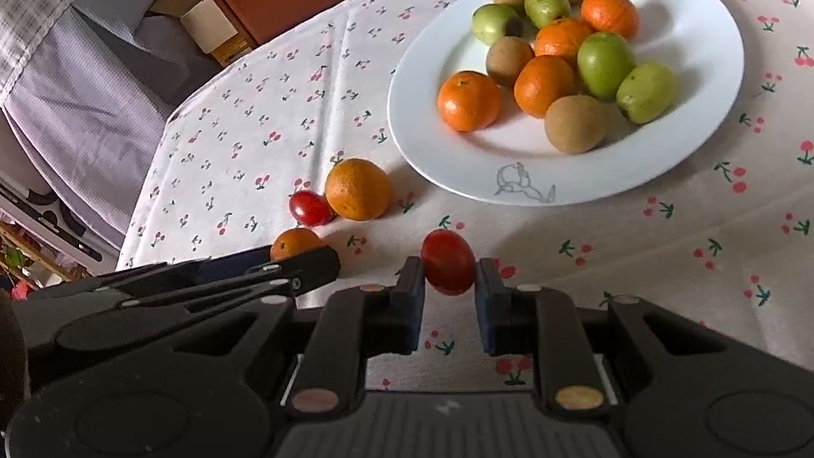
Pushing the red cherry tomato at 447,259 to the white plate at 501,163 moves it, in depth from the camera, farther
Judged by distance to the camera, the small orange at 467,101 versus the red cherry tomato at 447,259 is farther.
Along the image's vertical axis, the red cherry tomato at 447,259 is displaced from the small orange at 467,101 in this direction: down.
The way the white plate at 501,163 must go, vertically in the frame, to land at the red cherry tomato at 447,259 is down.
